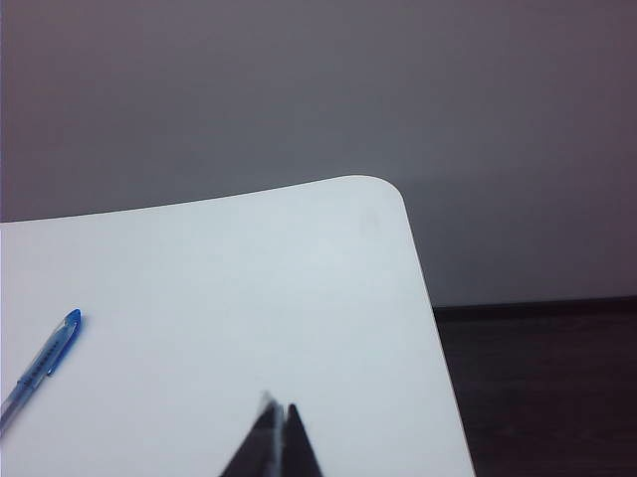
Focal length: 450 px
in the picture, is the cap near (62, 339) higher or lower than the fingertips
higher
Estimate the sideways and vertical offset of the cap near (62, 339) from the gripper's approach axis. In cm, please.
19.2 centimetres to the left; 16.2 centimetres down
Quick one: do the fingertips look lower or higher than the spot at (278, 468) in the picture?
higher
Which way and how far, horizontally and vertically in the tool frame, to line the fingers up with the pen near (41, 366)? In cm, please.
19.8 centimetres to the left; 16.8 centimetres down
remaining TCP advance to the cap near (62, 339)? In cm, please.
around 18.5 centimetres
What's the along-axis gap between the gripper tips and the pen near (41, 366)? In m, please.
around 0.163 metres
